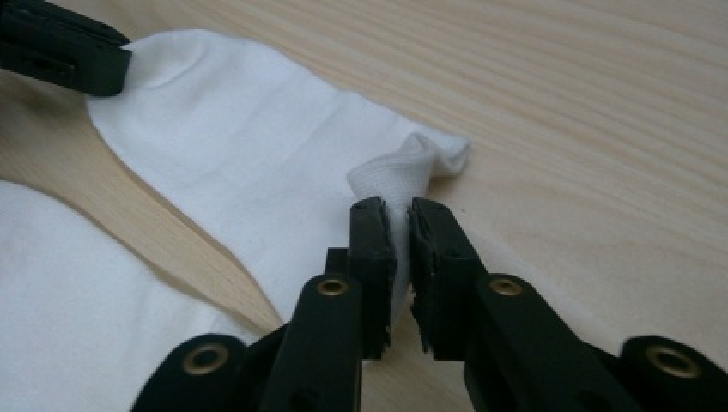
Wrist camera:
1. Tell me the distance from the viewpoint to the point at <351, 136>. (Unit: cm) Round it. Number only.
15
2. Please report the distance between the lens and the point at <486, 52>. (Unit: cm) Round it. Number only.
17
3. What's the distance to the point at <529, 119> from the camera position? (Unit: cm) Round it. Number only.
15
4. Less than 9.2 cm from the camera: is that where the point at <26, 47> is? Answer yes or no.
no
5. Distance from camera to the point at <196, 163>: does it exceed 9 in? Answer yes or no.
no
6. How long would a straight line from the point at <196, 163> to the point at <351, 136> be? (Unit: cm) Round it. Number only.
6
